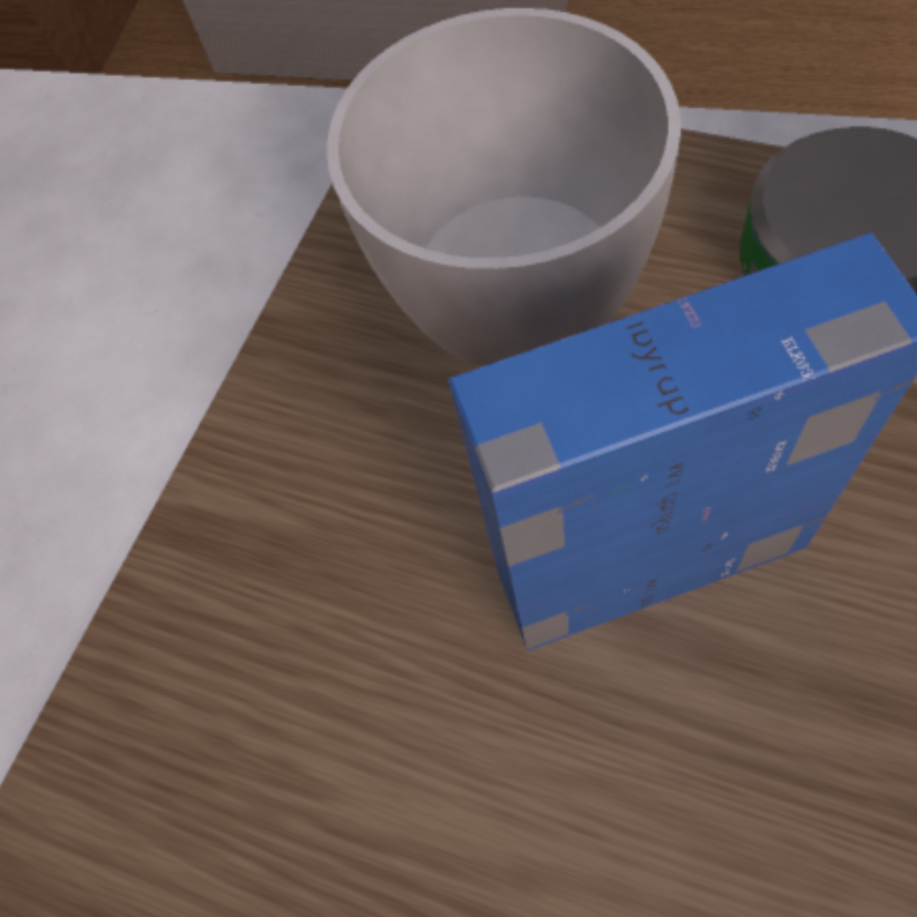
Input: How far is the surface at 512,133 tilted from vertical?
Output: approx. 13 deg
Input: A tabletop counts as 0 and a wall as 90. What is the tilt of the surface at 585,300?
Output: approx. 82 deg
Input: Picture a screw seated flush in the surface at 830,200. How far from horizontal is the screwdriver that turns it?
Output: approx. 90 deg
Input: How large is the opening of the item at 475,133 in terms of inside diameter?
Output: approx. 4.5in
